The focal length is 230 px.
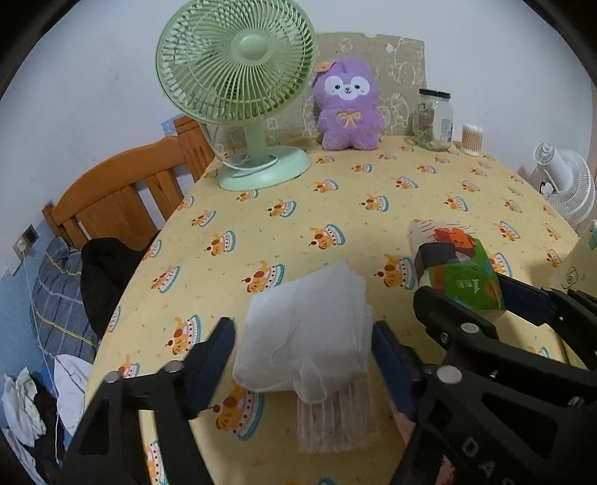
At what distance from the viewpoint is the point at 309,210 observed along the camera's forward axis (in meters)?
0.270

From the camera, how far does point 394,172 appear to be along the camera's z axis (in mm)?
326

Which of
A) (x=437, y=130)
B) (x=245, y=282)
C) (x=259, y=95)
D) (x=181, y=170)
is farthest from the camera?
(x=181, y=170)

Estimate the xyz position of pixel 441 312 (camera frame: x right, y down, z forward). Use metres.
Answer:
(0.062, 0.023, 0.086)

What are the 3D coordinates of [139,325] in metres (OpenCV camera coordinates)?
(-0.157, 0.063, 0.177)

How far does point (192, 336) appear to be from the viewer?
0.166m

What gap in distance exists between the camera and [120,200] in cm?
55.0

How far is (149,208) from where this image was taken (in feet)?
1.979

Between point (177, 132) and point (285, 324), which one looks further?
point (177, 132)

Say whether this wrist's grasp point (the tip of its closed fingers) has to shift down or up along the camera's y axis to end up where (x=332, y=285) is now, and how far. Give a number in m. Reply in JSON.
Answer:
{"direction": "up", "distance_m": 0.021}

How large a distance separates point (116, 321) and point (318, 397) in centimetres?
22.7

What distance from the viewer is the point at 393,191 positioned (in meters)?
0.282

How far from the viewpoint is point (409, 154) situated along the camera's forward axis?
383 mm

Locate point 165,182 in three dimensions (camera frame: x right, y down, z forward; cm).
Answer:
(-37.9, -21.8, 53.3)

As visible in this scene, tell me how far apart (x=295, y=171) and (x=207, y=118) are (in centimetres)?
16.9

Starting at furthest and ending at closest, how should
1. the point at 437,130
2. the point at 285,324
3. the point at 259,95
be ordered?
1. the point at 437,130
2. the point at 259,95
3. the point at 285,324

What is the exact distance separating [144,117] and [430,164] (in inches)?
26.78

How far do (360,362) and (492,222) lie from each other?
26.3 centimetres

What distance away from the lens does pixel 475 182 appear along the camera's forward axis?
284 mm

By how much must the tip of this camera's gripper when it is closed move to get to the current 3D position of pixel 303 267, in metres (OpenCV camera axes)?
(0.003, -0.029, 0.075)

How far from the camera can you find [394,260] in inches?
7.68

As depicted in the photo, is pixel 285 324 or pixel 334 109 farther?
pixel 334 109

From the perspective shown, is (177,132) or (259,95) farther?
(177,132)

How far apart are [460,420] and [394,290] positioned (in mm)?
146

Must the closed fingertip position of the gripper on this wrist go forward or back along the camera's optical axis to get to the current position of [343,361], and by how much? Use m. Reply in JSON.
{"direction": "back", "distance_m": 0.040}

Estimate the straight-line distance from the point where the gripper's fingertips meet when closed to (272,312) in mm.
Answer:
18

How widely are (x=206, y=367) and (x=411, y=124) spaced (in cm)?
62.4
